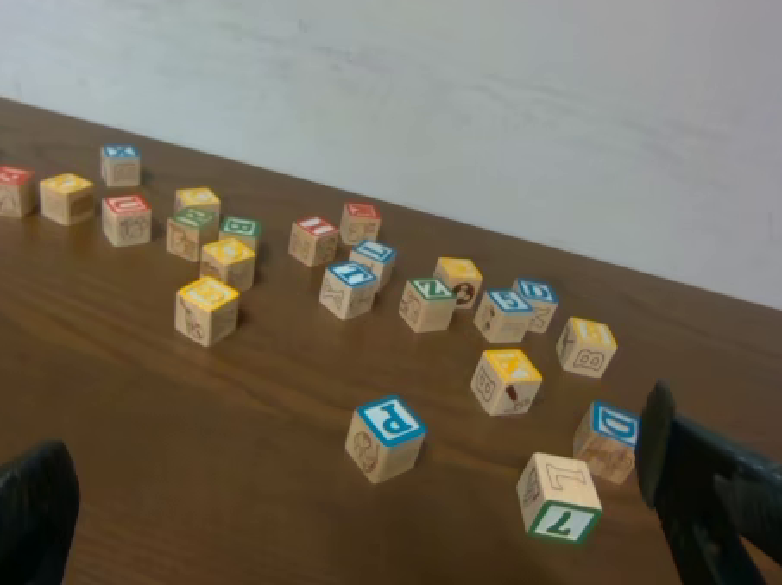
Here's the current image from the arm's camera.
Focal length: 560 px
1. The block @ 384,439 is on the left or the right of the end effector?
Right
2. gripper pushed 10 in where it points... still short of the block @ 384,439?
No
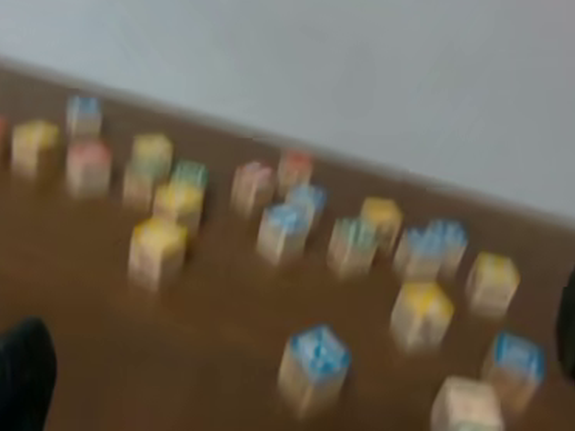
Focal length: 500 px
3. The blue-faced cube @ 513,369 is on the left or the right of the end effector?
Right
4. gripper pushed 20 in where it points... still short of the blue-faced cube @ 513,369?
No
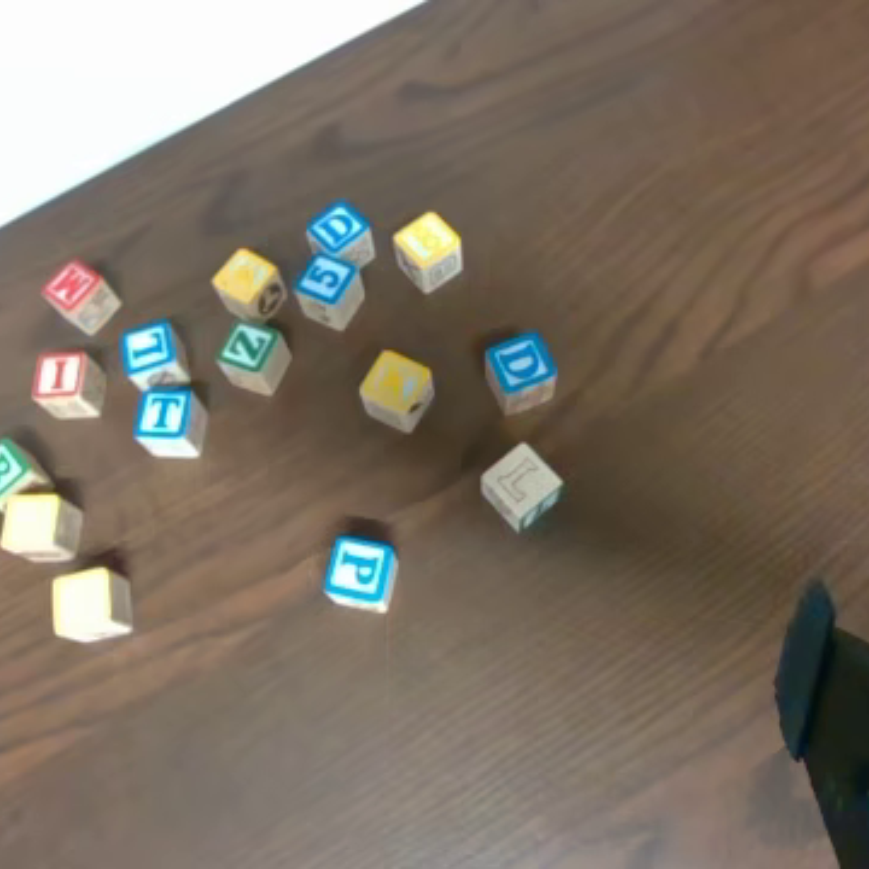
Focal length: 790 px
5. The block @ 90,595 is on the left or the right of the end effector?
Left
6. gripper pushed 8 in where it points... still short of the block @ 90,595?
Yes
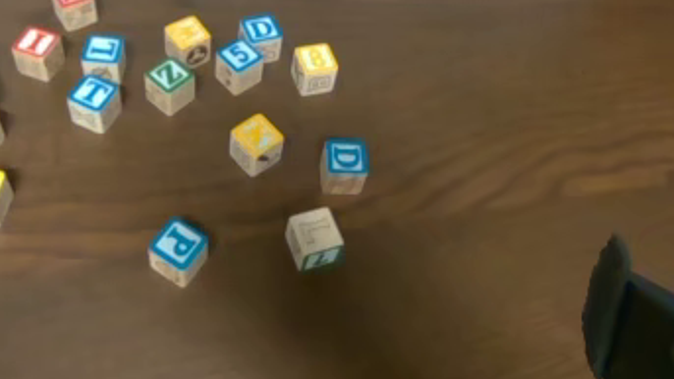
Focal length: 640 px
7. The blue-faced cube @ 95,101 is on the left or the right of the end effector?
Left
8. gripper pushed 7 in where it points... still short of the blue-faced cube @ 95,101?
Yes
